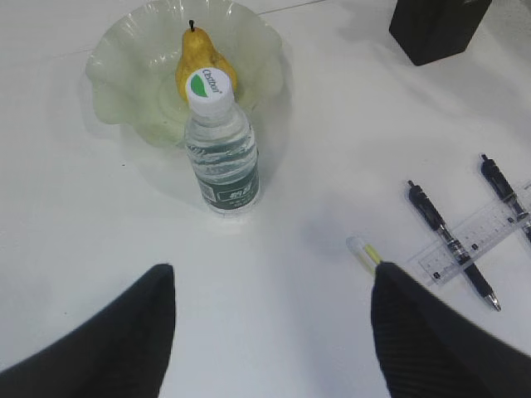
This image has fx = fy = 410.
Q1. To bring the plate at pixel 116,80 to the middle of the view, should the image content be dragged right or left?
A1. Right

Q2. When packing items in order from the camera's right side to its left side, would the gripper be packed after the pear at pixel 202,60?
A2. No

